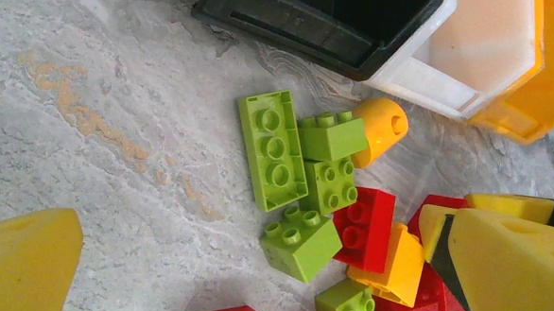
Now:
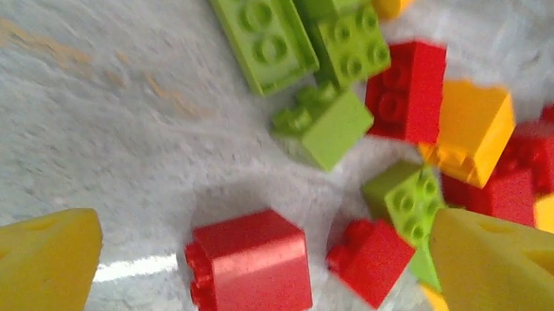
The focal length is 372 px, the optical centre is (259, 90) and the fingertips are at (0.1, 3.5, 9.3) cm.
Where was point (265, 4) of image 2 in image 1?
[280, 140]
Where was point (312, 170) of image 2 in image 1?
[284, 277]
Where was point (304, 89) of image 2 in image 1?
[293, 209]
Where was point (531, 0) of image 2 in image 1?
[448, 164]
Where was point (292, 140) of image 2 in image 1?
[281, 251]
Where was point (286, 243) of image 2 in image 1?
out of view
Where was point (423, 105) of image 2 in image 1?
[377, 240]
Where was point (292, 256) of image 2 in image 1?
out of view
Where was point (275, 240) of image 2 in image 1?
out of view
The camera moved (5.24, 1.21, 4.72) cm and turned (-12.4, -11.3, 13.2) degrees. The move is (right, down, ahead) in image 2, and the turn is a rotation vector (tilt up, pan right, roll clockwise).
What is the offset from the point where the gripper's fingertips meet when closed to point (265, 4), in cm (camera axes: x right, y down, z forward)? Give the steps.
In image 1: (280, 140)
Lens distortion: small
Without the rotation = (280, 140) rotated by (12.4, 11.3, -13.2) degrees = (357, 45)
Shift in x = 357 - 265 = 92 px
Pixels from centre = 357 - 259 = 98 px
Depth = (focal length * move right - pixels from centre * move ahead) / shift = (372 * 5.24 - 98 * 4.72) / 92 = (1949.28 - 462.56) / 92 = 1486.72 / 92 = 16.2 cm
Right of the camera = (x - centre x) * depth / focal length = (265 - 259) * 16.2 / 372 = 0.3 cm
Down from the camera = (y - centre y) * depth / focal length = (4 - 90) * 16.2 / 372 = -3.7 cm
From the fingertips = (right, down, depth) - fingertips = (0.3, -3.7, 16.2) - (0.1, 3.5, 9.3) = (0.2, -7.2, 6.9) cm
Would closing now pinch that exact spot? no
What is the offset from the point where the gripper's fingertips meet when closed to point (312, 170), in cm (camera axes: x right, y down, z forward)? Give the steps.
In image 1: (284, 277)
Lens distortion: small
Without the rotation = (284, 277) rotated by (12.4, 11.3, -13.2) degrees = (387, 173)
Shift in x = 387 - 312 = 75 px
Pixels from centre = 387 - 259 = 128 px
Depth = (focal length * move right - pixels from centre * move ahead) / shift = (372 * 5.24 - 128 * 4.72) / 75 = (1949.28 - 604.16) / 75 = 1345.12 / 75 = 17.9 cm
Right of the camera = (x - centre x) * depth / focal length = (312 - 259) * 17.9 / 372 = 2.6 cm
Down from the camera = (y - centre y) * depth / focal length = (170 - 90) * 17.9 / 372 = 3.8 cm
From the fingertips = (right, down, depth) - fingertips = (2.6, 3.8, 17.9) - (0.1, 3.5, 9.3) = (2.5, 0.3, 8.6) cm
Would closing now pinch that exact spot? no
